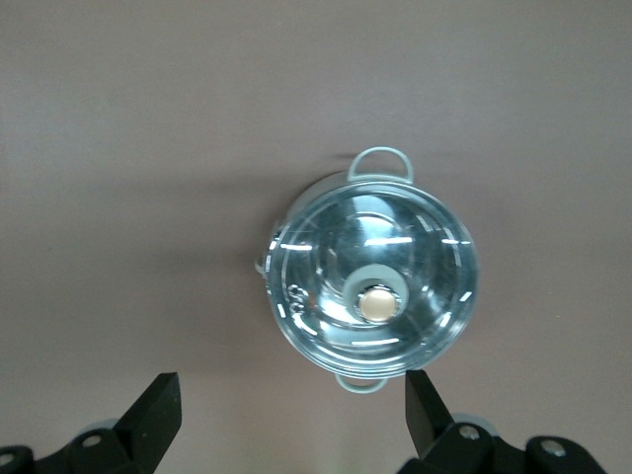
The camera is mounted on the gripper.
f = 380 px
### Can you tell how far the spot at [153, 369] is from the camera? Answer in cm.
62.4 centimeters

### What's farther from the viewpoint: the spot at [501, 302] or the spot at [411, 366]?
The spot at [501, 302]

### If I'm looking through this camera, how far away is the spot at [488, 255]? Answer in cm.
56.4 centimeters

